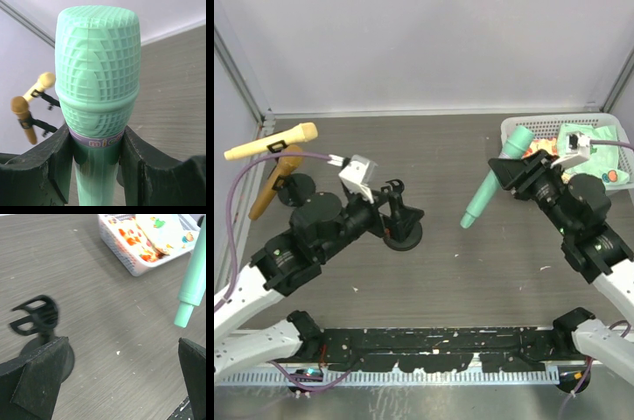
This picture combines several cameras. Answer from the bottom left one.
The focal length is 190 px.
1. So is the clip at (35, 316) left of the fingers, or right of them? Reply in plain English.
Hmm, left.
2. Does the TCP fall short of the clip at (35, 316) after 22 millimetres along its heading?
Yep
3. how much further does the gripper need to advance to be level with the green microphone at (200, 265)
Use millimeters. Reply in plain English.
I'd say 116 millimetres.
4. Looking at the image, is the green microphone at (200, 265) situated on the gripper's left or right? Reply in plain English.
That's right.
